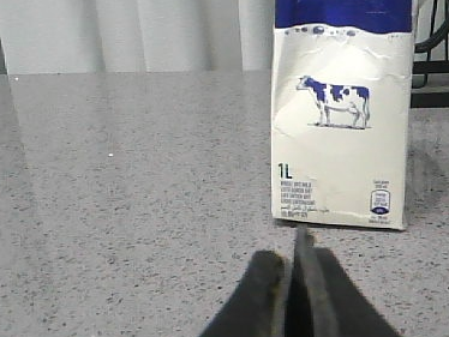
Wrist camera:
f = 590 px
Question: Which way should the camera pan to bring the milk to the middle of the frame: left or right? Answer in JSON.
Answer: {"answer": "right"}

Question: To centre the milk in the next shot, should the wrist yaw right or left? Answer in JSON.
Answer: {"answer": "right"}

